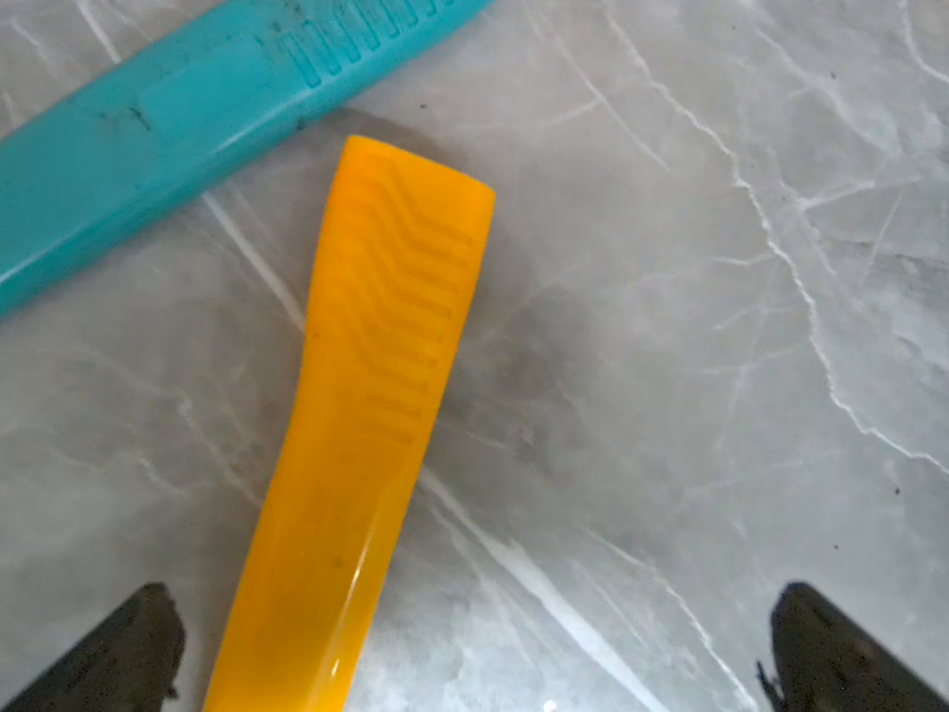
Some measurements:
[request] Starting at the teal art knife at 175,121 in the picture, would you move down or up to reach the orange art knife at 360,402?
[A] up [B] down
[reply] [B]
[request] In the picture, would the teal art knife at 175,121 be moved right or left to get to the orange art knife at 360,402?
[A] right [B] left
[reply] [A]
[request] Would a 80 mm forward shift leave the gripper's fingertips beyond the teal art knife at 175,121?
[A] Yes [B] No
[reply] [A]
